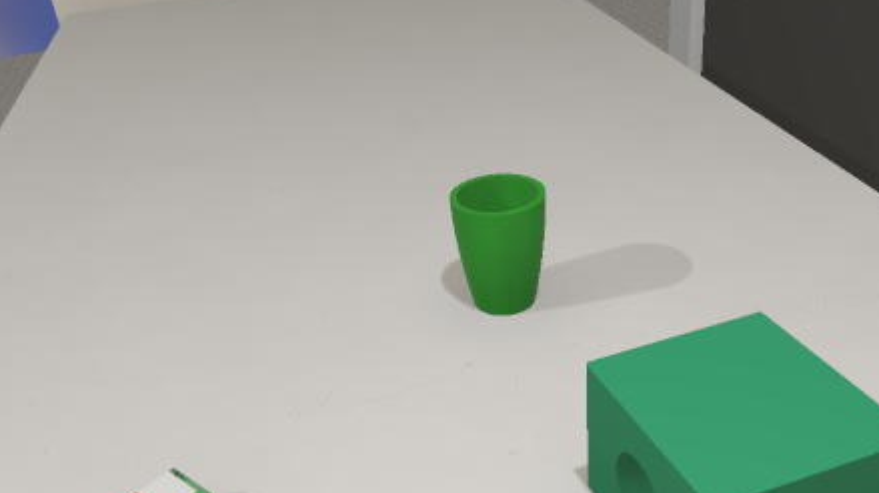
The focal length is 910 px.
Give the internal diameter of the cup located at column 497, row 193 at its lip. 4 cm
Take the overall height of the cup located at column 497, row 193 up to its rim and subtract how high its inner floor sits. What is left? 5 cm
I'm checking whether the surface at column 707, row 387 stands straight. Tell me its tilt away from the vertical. 90 deg
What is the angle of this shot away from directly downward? 62 deg
